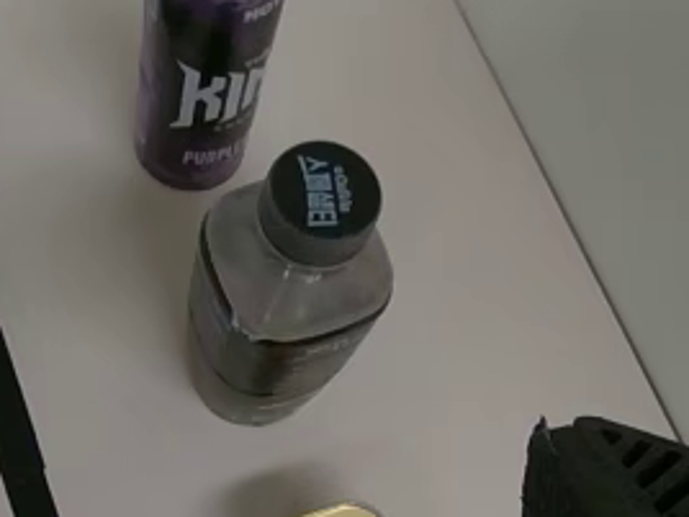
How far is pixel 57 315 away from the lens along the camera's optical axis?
474 mm

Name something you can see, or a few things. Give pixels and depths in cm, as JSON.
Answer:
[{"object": "purple metal can", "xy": [206, 57], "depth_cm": 42.6}]

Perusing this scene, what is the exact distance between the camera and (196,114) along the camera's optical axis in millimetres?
461

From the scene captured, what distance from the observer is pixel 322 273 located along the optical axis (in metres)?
0.356

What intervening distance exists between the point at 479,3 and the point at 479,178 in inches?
4.09

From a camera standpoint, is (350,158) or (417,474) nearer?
(350,158)

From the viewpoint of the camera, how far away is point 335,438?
478mm

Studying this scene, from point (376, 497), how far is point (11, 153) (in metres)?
0.250

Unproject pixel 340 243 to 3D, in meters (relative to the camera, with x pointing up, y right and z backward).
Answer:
(0.004, -0.002, -0.337)

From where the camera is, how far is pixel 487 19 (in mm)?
595

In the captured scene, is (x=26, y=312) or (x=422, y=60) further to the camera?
(x=422, y=60)

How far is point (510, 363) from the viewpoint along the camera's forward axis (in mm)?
519

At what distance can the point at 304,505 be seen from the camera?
18.11 inches

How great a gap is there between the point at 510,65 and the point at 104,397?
0.955ft

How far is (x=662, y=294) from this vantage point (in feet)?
1.683

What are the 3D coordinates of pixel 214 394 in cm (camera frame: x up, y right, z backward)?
(-6.1, -5.9, -44.8)

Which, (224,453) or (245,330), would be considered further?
(224,453)

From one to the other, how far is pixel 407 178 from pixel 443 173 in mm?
21
